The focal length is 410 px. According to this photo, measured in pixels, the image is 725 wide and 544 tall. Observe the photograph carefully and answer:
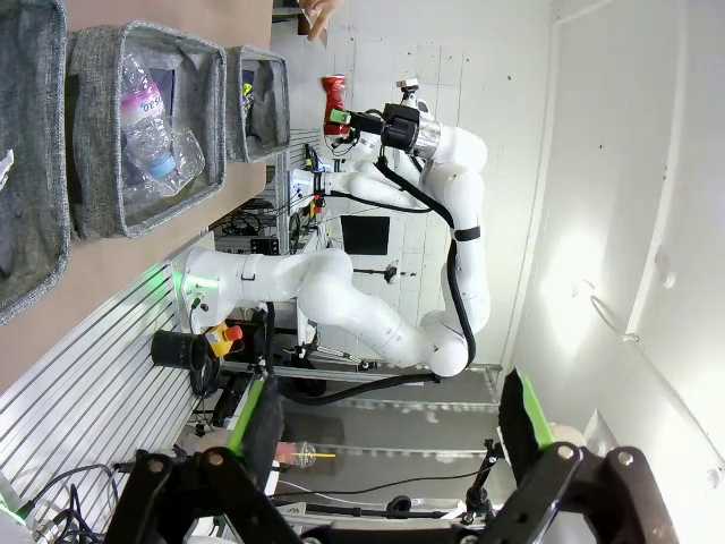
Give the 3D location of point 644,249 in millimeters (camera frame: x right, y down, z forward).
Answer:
(1536, -165, 1906)

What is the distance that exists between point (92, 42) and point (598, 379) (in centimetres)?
278.5

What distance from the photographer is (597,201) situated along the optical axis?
2.438 metres

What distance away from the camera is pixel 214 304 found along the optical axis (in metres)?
0.938

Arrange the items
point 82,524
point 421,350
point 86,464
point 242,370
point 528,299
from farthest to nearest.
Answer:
point 528,299, point 242,370, point 421,350, point 86,464, point 82,524

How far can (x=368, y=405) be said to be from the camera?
136.97 inches

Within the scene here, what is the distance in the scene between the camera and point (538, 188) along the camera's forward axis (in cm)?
339.6

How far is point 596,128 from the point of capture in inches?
94.65

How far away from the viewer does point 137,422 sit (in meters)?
0.717

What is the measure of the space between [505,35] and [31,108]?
11.989 ft

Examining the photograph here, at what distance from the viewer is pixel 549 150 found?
10.477 ft

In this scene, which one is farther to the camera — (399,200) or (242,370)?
(399,200)

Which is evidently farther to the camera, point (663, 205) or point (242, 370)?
point (663, 205)

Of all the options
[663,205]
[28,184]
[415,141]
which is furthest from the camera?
[663,205]

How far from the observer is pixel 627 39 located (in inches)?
74.18

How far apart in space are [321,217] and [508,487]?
7.778 feet

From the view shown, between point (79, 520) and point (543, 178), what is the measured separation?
3.751 meters

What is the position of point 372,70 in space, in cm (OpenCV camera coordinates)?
(5.0, -174.3, 312.9)

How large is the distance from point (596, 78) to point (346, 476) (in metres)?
3.384

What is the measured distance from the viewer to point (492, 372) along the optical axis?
13.354 ft

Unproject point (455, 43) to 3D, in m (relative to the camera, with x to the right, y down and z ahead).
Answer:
(0.754, -1.982, 3.002)

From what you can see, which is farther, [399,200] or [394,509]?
[399,200]

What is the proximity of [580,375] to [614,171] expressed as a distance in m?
1.374
